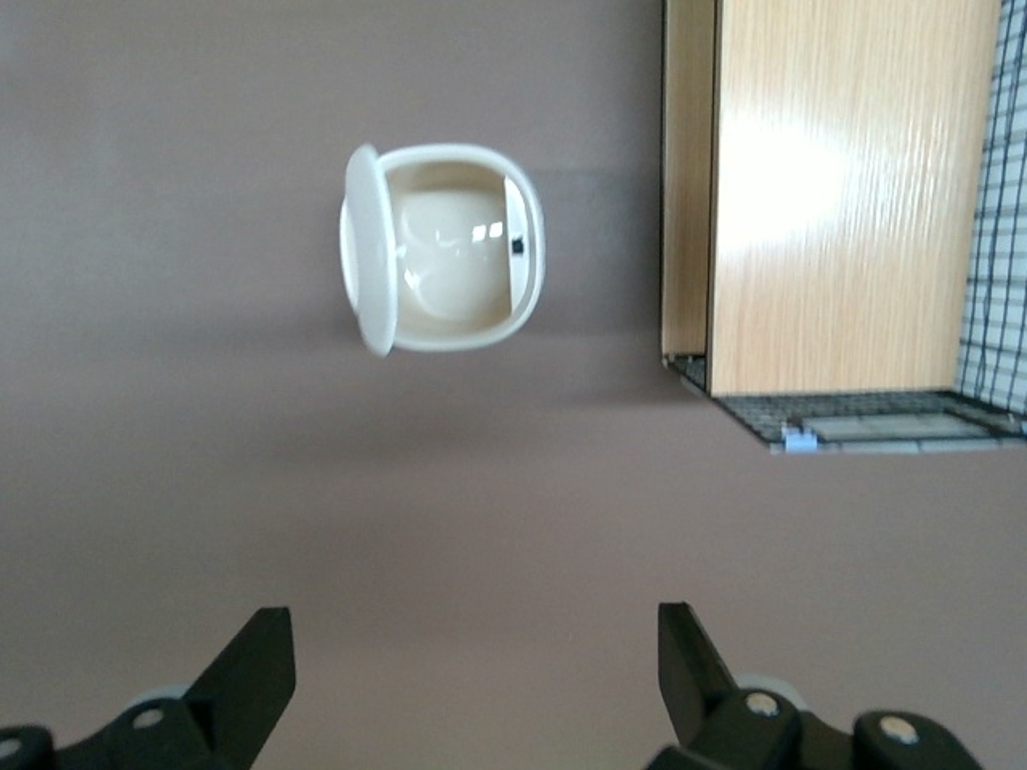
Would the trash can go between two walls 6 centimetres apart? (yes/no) No
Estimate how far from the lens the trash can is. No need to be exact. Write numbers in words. Fifty-three centimetres
